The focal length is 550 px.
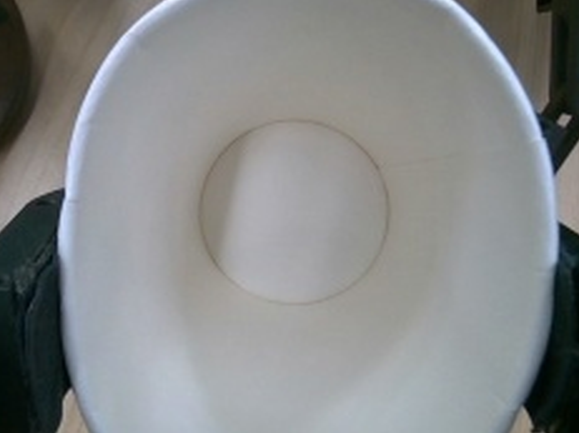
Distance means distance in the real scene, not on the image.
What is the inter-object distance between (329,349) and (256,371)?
0.56 inches

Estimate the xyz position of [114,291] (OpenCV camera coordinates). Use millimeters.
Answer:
(-27, 11, 80)

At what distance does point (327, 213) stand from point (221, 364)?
0.04 meters

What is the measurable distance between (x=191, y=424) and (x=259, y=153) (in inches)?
2.12

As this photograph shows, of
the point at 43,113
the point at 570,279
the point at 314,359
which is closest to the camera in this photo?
the point at 570,279

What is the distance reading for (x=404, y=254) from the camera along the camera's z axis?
0.10 meters

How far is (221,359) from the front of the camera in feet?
0.31

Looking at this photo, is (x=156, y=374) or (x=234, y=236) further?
(x=234, y=236)

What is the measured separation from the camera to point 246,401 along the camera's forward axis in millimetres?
88

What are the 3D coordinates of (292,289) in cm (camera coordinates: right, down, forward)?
(0.0, 1.6, 12.1)

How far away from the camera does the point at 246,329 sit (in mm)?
103

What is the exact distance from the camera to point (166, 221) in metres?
0.10

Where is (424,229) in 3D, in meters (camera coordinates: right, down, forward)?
(0.023, 0.002, 0.096)

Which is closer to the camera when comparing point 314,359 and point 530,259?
point 530,259

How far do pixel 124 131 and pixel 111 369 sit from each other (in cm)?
3.4

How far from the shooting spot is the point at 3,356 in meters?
0.06

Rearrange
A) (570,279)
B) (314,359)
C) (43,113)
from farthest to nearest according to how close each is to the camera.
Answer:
(43,113)
(314,359)
(570,279)

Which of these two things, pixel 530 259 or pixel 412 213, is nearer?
pixel 530 259

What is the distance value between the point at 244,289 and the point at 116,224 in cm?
4.6

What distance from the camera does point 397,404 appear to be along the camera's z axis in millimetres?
85

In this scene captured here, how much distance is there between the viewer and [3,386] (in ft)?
0.21

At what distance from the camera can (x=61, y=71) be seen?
0.20m
